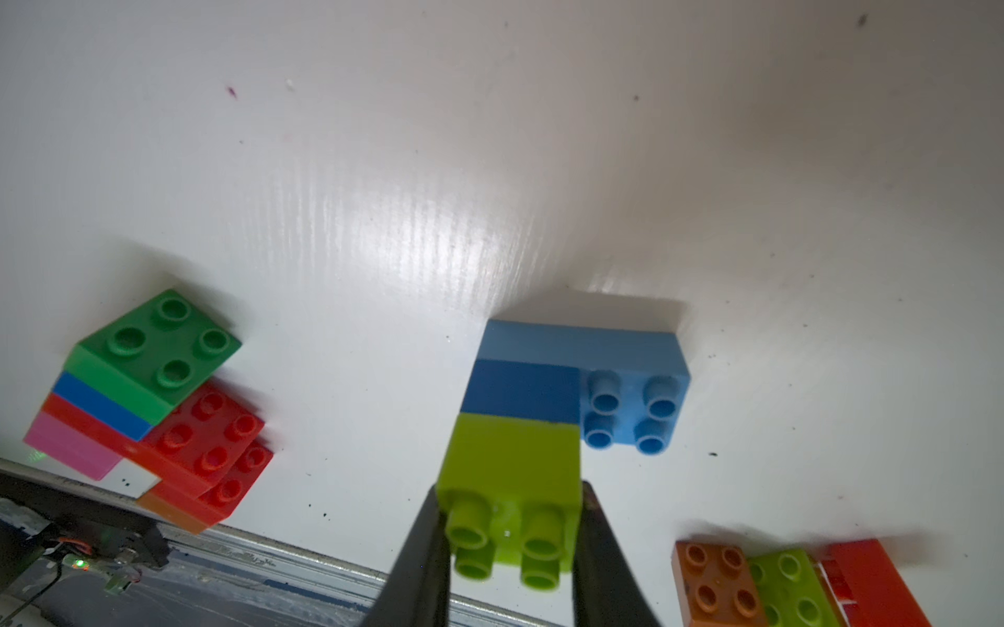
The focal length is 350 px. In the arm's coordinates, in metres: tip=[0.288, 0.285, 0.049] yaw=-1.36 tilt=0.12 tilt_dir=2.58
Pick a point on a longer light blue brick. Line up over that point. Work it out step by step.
Longer light blue brick: pixel (582, 340)
Going straight down, the gripper lands at: (520, 383)
Error right in the picture ~ 0.020 m
Error up in the picture ~ 0.025 m
Picture right, in the arm's axes = (cos(yaw), sin(yaw)) = (cos(-1.36), sin(-1.36)) = (0.209, -0.978)
Picture up, in the arm's axes = (-sin(yaw), cos(yaw)) = (0.978, 0.209)
Move = error right * picture right + error up * picture up = 0.020 * (0.209, -0.978) + 0.025 * (0.978, 0.209) = (0.029, -0.014) m
Goal = tip + move = (0.288, 0.285) + (0.029, -0.014) = (0.317, 0.271) m
Length of the move = sqrt(0.029**2 + (-0.014)**2) = 0.032 m
Lined up before moving (within 0.02 m)? 0.032 >= 0.02, so no
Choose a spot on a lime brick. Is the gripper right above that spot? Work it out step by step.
Lime brick: pixel (510, 461)
Going straight down, the gripper lands at: (520, 383)
Error right in the picture ~ 0.000 m
Error up in the picture ~ 0.024 m, ignoring height (the point only appears below the landing spot because of the viewpoint)
Picture right, in the arm's axes = (cos(yaw), sin(yaw)) = (cos(-1.36), sin(-1.36)) = (0.209, -0.978)
Picture up, in the arm's axes = (-sin(yaw), cos(yaw)) = (0.978, 0.209)
Move = error right * picture right + error up * picture up = 0.000 * (0.209, -0.978) + 0.024 * (0.978, 0.209) = (0.023, 0.005) m
Goal = tip + move = (0.288, 0.285) + (0.023, 0.005) = (0.311, 0.290) m
Length of the move = sqrt(0.023**2 + 0.005**2) = 0.024 m
Lined up (within 0.02 m)? 0.024 >= 0.02, so no
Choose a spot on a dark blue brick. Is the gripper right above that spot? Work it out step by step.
Dark blue brick: pixel (521, 391)
Going straight down, the gripper lands at: (520, 383)
Error right in the picture ~ 0.001 m
Error up in the picture ~ 0.025 m, ignoring height (the point only appears below the landing spot because of the viewpoint)
Picture right, in the arm's axes = (cos(yaw), sin(yaw)) = (cos(-1.36), sin(-1.36)) = (0.209, -0.978)
Picture up, in the arm's axes = (-sin(yaw), cos(yaw)) = (0.978, 0.209)
Move = error right * picture right + error up * picture up = 0.001 * (0.209, -0.978) + 0.025 * (0.978, 0.209) = (0.025, 0.004) m
Goal = tip + move = (0.288, 0.285) + (0.025, 0.004) = (0.313, 0.289) m
Length of the move = sqrt(0.025**2 + 0.004**2) = 0.025 m
Lined up (within 0.02 m)? 0.025 >= 0.02, so no
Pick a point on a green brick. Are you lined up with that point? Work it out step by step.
Green brick: pixel (158, 348)
Going straight down, the gripper lands at: (520, 383)
Error right in the picture ~ -0.125 m
Error up in the picture ~ 0.018 m
Picture right, in the arm's axes = (cos(yaw), sin(yaw)) = (cos(-1.36), sin(-1.36)) = (0.209, -0.978)
Picture up, in the arm's axes = (-sin(yaw), cos(yaw)) = (0.978, 0.209)
Move = error right * picture right + error up * picture up = -0.125 * (0.209, -0.978) + 0.018 * (0.978, 0.209) = (-0.009, 0.126) m
Goal = tip + move = (0.288, 0.285) + (-0.009, 0.126) = (0.279, 0.411) m
Length of the move = sqrt((-0.009)**2 + 0.126**2) = 0.126 m
Lined up (within 0.02 m)? 0.126 >= 0.02, so no
